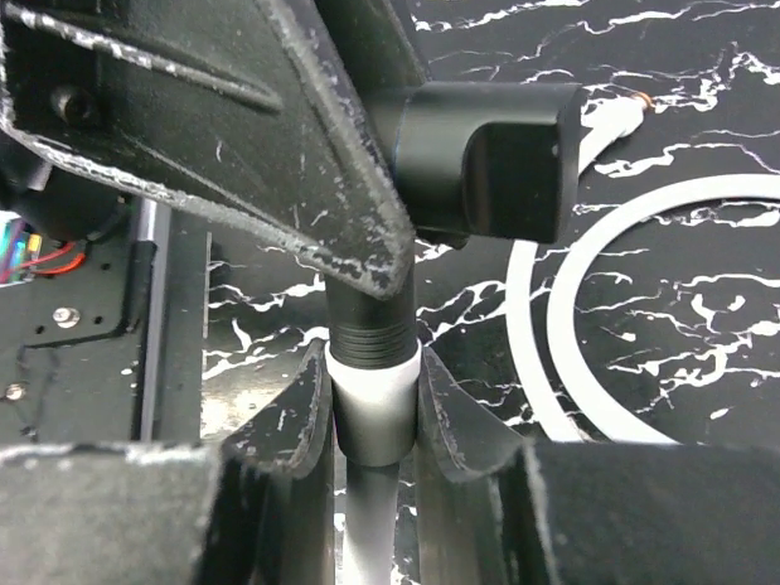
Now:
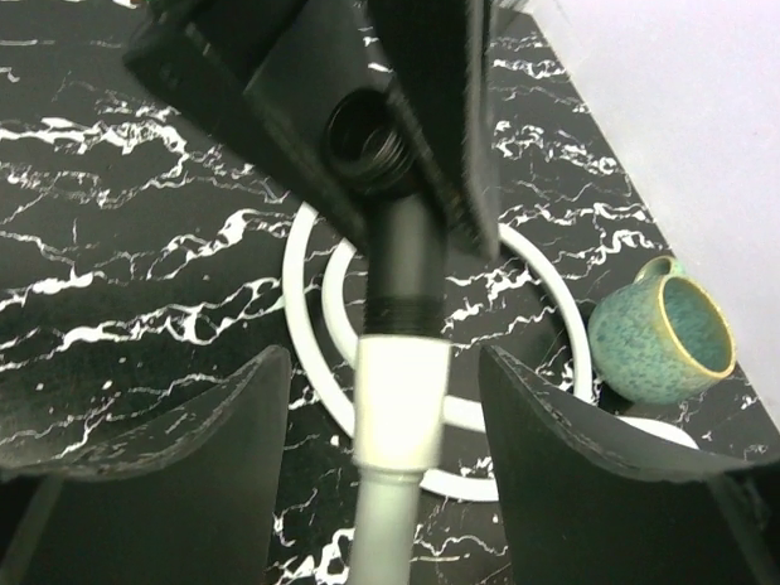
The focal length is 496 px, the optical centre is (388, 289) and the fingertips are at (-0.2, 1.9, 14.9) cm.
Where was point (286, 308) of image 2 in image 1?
[506, 315]
